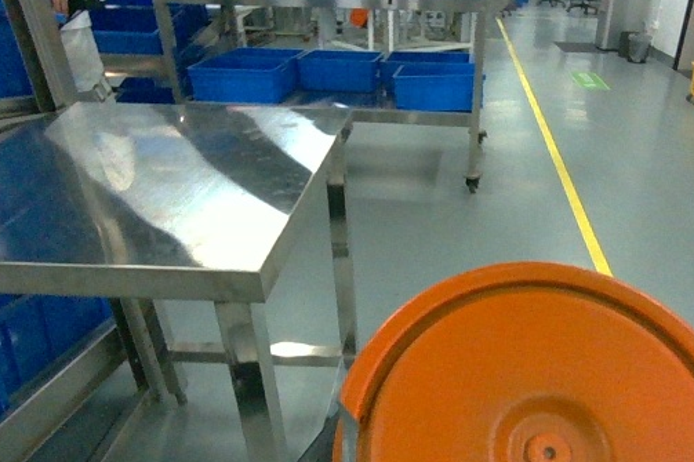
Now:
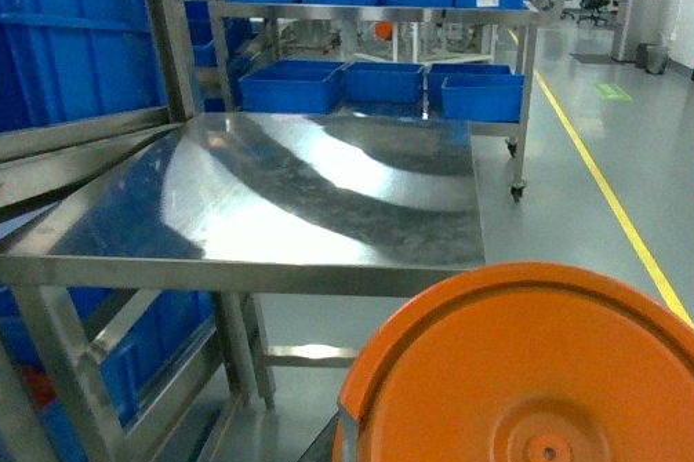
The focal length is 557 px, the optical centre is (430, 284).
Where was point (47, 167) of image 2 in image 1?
out of view
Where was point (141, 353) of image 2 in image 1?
[18, 350]
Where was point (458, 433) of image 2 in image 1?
moved
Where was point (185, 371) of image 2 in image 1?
[74, 368]
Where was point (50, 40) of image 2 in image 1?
out of view
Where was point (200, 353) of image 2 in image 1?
[95, 350]
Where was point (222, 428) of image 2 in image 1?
[123, 425]
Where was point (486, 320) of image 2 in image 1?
moved
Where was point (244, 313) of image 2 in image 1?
[144, 308]
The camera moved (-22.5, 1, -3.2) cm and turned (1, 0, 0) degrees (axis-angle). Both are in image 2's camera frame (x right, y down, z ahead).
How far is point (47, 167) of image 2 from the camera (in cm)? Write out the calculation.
Same point in image 1: out of view, so can't triangulate
Depth ~ 70.3 cm
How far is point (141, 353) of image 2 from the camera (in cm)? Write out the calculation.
Same point in image 1: (18, 350)
Lens distortion: small
Without the rotation = (18, 350) rotated by (-1, 0, 0) degrees = (17, 360)
Parallax in x = 17 - 141 = -124 px
Pixels from centre = 17 - 430 = -413 px
Depth = (focal length * move right - pixels from centre * move ahead) / parallax = (557 * (-22.5) - (-413) * (-3.2)) / (-124) = (-12532.5 - 1321.6) / (-124) = -13854.1 / (-124) = 111.7 cm
